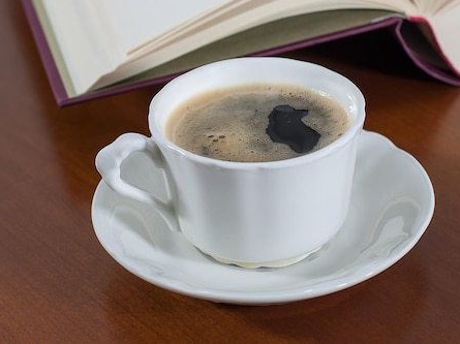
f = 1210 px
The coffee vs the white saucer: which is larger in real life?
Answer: white saucer
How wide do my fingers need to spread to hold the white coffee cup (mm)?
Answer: 81
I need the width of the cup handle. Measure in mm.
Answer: 24
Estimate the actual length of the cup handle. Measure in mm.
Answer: 43
